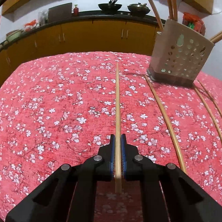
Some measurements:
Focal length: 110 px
1. For this image, is the red floral tablecloth at pixel <50, 111> less than 30 cm away from the camera? True or false?
True
2. How far does the beige perforated utensil holder at pixel <179, 56> sit from the wooden chopstick at pixel <117, 102>, in centimetres?
16.1
3. the depth at the point at <105, 190>, in centimetres?
9.1
4. What depth would a depth sensor at the camera report for the wooden chopstick at pixel <117, 102>, in centimetres?
16.3
5. Distance of the beige perforated utensil holder at pixel <179, 56> from the lens, in centimetres?
15.9
6. which is deeper the point at <38, 153> or the point at <95, 56>
point at <95, 56>
